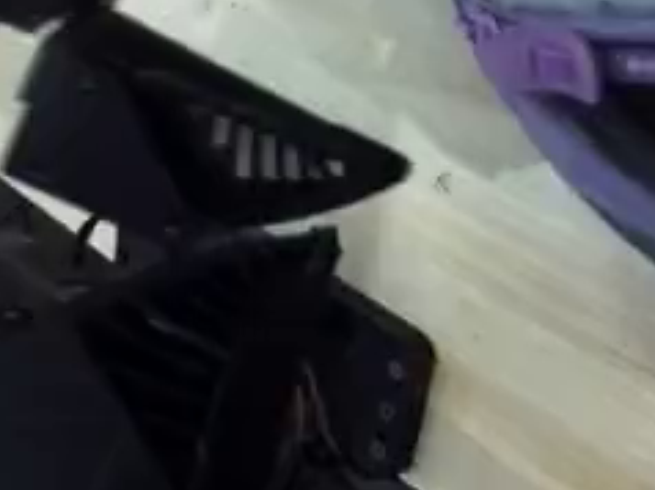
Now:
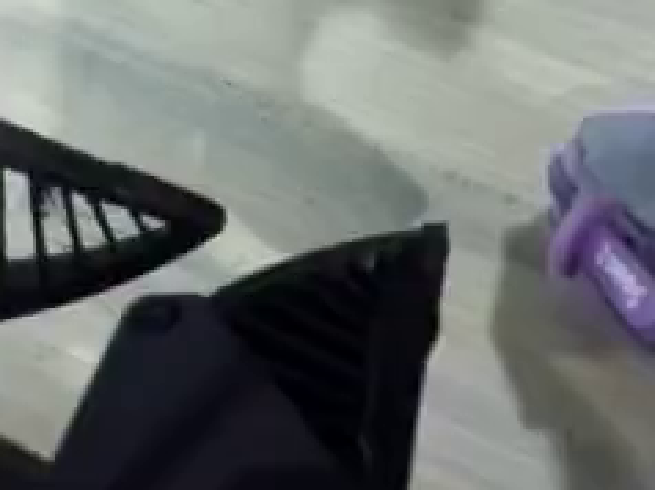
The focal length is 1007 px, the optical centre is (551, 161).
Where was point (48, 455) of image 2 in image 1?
hidden
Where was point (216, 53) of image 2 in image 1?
out of view
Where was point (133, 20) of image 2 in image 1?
out of view
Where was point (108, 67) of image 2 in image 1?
out of view
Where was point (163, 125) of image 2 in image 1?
out of view
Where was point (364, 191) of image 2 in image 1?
out of view
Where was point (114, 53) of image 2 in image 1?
out of view
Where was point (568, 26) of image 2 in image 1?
out of view
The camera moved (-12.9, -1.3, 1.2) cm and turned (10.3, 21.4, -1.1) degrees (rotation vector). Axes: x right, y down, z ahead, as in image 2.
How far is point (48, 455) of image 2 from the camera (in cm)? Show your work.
In image 1: hidden, so can't triangulate
Estimated depth ≈ 36.3 cm
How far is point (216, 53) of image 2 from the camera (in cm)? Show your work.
In image 1: out of view, so can't triangulate
Estimated depth ≈ 34.5 cm
